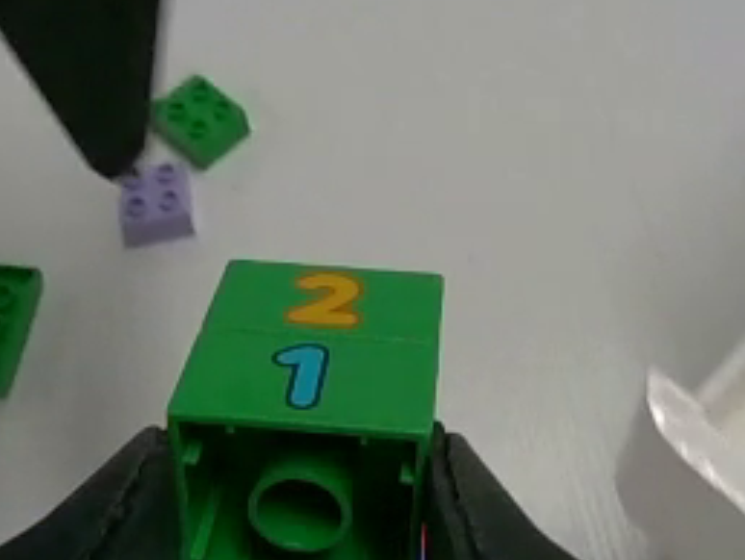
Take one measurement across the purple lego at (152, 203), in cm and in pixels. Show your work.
Real size ≈ 3.4 cm
Edge pixels: (118, 210), (189, 196)
Size in pixels = √((189 − 118)² + (210 − 196)²) = 72 px
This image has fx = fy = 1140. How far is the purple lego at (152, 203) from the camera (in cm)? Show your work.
Depth = focal length × real size / size in pixels = 1140 × 3.4 / 72 = 53.8 cm
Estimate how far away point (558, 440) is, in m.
0.49
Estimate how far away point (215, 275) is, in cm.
53.6
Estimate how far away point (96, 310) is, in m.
0.53
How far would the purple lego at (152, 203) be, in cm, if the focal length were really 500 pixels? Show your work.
Depth = focal length × real size / size in pixels = 500 × 3.4 / 72 = 23.6 cm
